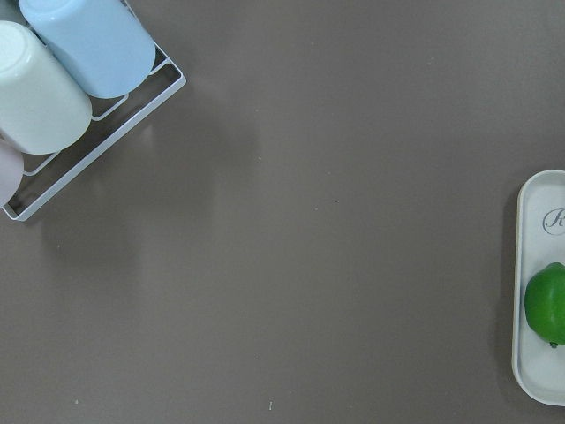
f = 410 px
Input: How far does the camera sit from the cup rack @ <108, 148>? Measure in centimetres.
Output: 42.6 cm
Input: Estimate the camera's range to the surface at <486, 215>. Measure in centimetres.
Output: 40.9 cm
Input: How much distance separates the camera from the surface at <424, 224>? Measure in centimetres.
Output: 40.9 cm
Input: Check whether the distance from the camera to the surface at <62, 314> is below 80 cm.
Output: Yes
